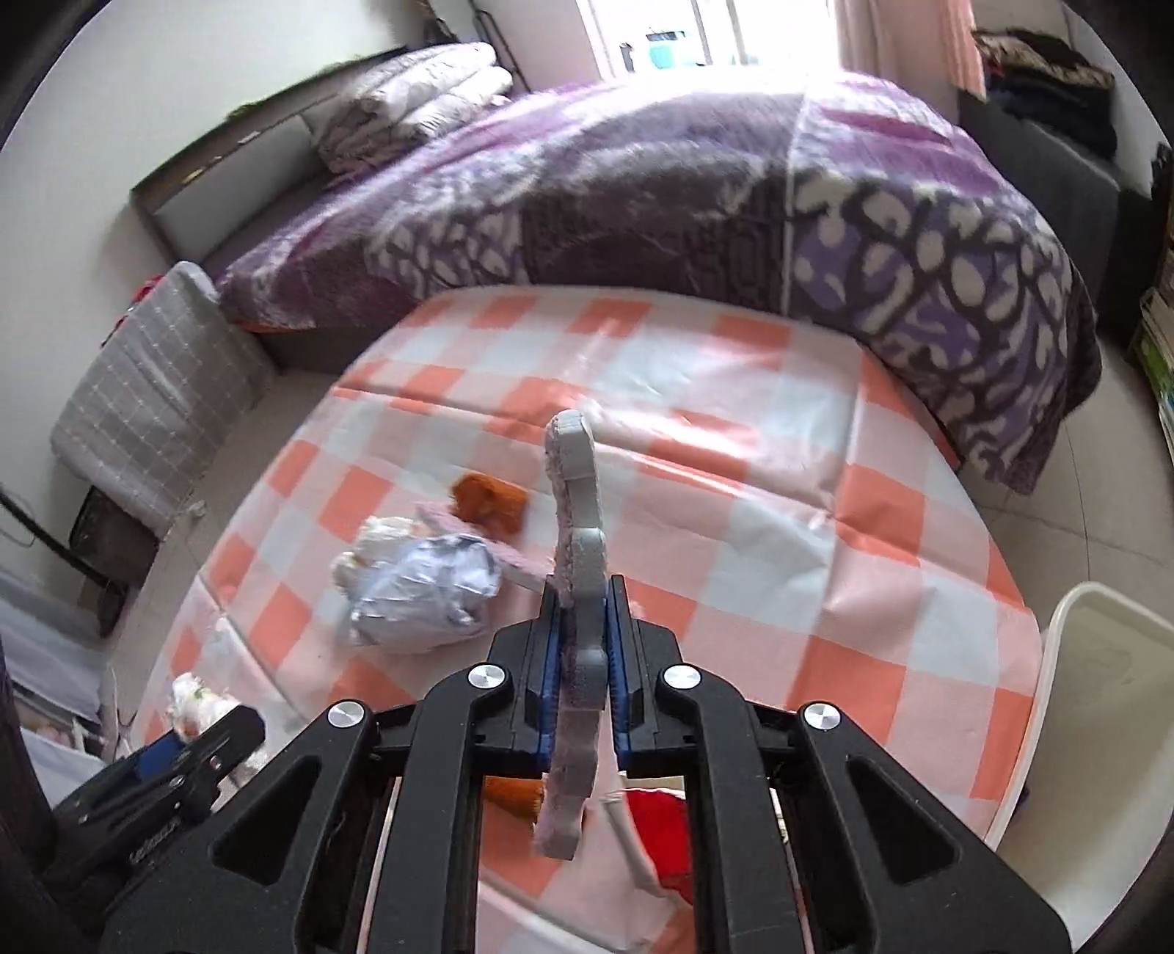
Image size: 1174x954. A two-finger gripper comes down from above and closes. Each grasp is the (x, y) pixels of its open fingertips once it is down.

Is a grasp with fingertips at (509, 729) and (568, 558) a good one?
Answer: No

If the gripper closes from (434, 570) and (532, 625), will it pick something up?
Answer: No

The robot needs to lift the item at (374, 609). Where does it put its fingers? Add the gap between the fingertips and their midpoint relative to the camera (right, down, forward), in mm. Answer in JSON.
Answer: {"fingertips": [[409, 676], [434, 531]], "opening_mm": 86, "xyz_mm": [-91, 66, 229]}

